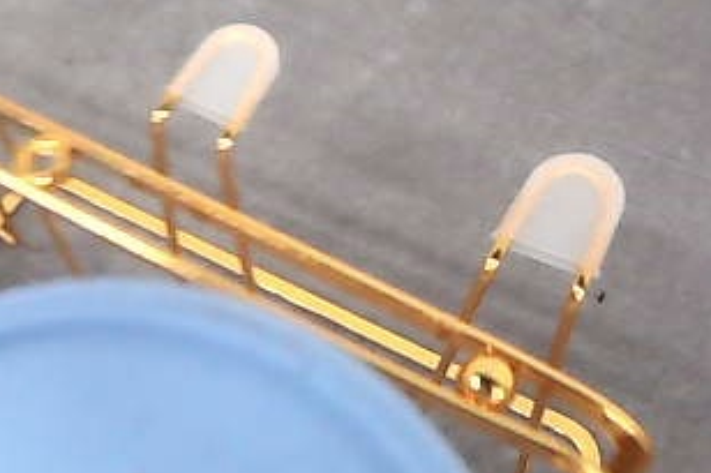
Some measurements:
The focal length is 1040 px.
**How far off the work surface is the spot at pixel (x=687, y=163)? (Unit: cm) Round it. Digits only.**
0

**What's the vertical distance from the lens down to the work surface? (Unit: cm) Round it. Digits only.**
33

